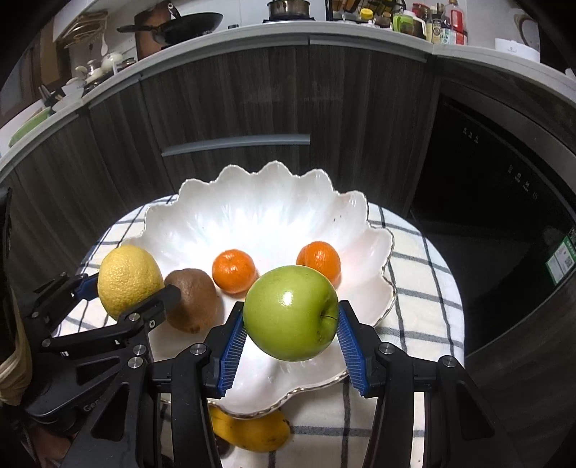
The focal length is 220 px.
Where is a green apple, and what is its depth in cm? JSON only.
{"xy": [289, 313], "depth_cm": 8.7}
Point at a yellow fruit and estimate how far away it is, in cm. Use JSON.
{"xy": [251, 432], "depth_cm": 11.9}
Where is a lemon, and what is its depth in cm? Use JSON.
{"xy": [128, 279], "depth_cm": 11.3}
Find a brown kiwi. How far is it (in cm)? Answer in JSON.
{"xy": [192, 298], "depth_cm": 17.8}
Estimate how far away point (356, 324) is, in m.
0.089
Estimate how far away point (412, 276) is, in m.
0.239
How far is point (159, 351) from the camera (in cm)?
18.8
